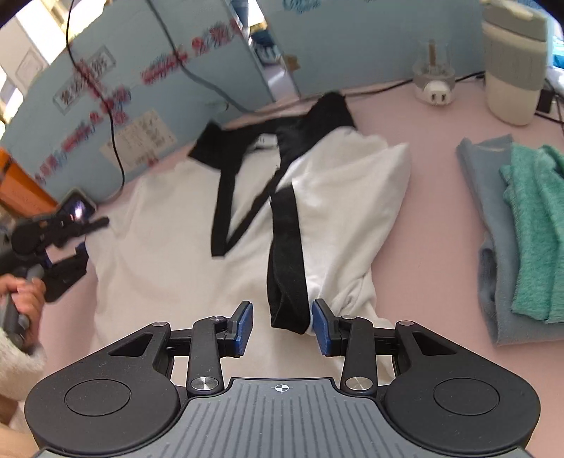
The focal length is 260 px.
(1) The folded sleeve at (287, 282) closer than the black collar at (317, 116)? Yes or no?
Solution: Yes
(2) I'd like to know the distance between the folded sleeve at (287, 282) and the point at (453, 172).
Solution: 179mm
(3) When you look at this photo, can you tell me which of the two, the point at (453, 172) or the garment at (169, 253), is positioned farther away from the camera that took it?
Solution: The garment at (169, 253)
(4) Can you tell how far the point at (124, 197) is from the camera?
Solution: 397mm
(5) Can you tell if the point at (225, 307) is closer to the camera than the point at (469, 97)? Yes or no?
Solution: Yes
(6) What depth would a depth sensor at the camera report for the point at (440, 290)?
Solution: 156mm
